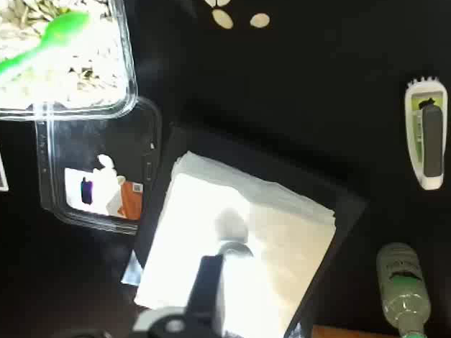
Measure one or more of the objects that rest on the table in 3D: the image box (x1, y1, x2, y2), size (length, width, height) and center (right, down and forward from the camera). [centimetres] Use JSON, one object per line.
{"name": "white trimmer", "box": [404, 78, 447, 190], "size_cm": [9.4, 3.6, 6.7], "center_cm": [19.1, -3.8, 50.1]}

